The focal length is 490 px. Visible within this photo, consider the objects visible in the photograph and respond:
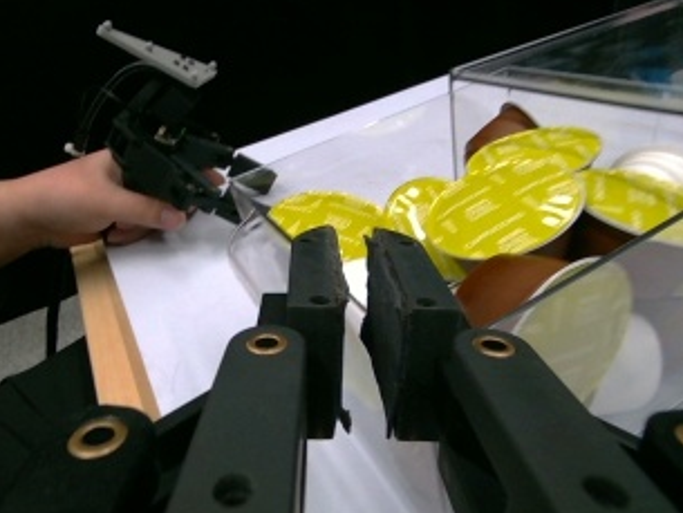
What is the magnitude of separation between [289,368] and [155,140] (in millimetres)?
325

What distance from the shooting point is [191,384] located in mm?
253

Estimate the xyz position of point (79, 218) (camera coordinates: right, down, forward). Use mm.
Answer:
(-201, -29, 360)

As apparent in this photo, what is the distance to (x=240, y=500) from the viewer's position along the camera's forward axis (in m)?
0.047

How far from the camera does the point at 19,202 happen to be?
35.5 centimetres

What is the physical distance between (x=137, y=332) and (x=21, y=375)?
0.450ft

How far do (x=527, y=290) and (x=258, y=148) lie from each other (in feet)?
1.492

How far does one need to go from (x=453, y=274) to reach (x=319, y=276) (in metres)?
0.102

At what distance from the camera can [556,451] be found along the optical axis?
52 mm

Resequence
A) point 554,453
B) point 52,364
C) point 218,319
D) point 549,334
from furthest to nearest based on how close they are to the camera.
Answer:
point 52,364
point 218,319
point 549,334
point 554,453

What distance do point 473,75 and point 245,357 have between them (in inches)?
8.65

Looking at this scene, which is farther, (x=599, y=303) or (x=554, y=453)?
(x=599, y=303)

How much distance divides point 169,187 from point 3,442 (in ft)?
0.643

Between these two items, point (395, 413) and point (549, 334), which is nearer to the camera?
point (395, 413)

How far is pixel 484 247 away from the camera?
0.163 m

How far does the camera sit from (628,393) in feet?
0.532

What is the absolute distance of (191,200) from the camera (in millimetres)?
336

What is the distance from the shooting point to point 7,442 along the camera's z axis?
0.296 meters

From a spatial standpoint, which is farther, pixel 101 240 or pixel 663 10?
pixel 101 240

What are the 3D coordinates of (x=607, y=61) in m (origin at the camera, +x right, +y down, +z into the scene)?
(0.160, -0.117, 0.300)

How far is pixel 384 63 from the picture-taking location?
120.2 centimetres

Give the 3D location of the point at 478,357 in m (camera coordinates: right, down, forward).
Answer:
(0.019, 0.014, 0.069)

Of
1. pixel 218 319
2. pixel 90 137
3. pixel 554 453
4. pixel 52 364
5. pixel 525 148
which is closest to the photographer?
pixel 554 453
